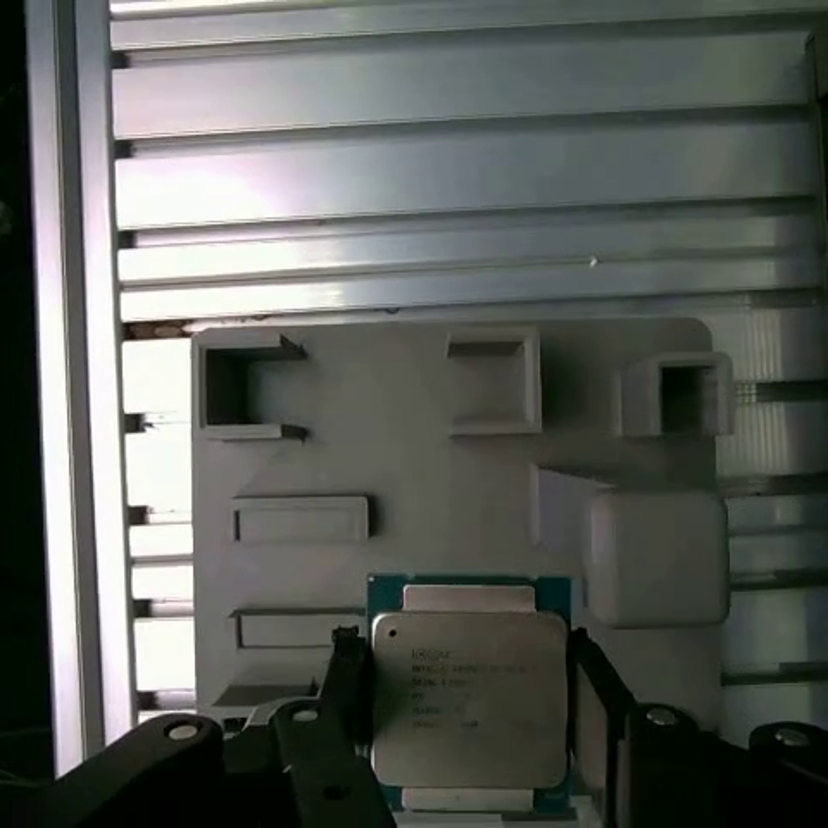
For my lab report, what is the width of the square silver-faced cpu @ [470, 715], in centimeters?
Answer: 4.1 cm
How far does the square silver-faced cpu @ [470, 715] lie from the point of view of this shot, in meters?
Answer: Roughly 0.147 m from the viewpoint.
